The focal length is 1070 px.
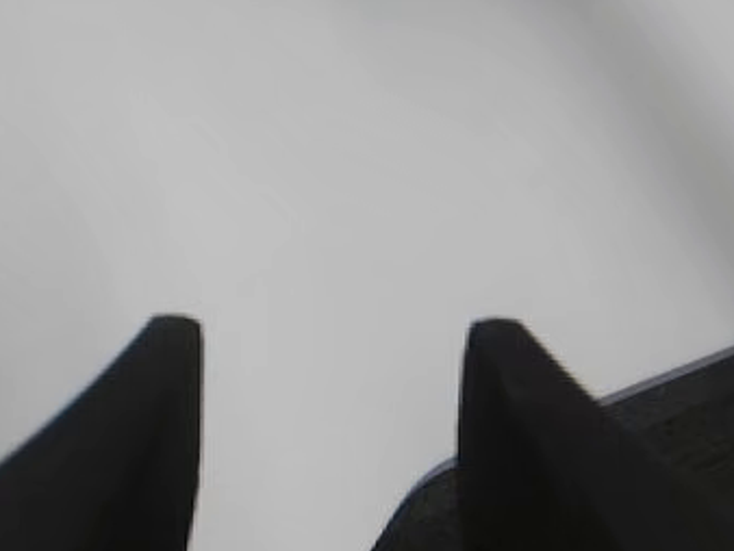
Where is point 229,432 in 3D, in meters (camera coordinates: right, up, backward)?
(-0.047, -0.053, -0.367)

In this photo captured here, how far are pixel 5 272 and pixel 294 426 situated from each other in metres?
0.118

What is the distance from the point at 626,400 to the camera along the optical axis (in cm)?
40.7

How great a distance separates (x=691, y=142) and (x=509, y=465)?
0.368 m

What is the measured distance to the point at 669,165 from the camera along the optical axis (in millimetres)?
435

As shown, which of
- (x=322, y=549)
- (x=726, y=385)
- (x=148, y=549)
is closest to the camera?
(x=148, y=549)

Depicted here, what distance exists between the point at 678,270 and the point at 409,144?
0.113 meters

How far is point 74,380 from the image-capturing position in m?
0.368

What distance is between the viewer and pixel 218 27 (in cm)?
44.5

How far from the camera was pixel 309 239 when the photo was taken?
40.3 cm

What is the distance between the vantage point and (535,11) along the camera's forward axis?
46.6 cm

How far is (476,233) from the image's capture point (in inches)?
16.21

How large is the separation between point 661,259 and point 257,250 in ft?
0.504

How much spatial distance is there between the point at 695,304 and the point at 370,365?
12.5 cm

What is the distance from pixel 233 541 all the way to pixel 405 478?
0.060 m

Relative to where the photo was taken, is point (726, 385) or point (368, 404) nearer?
point (368, 404)

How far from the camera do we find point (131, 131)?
0.417 m

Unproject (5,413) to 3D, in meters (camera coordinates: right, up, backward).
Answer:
(-0.121, -0.046, -0.361)

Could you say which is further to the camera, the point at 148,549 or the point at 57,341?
the point at 57,341

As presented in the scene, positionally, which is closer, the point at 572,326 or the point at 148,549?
the point at 148,549

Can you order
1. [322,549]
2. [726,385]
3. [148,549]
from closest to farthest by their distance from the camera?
[148,549]
[322,549]
[726,385]

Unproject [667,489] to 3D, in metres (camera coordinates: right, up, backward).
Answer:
(0.023, -0.016, -0.086)

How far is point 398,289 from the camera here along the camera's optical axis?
1.304 ft
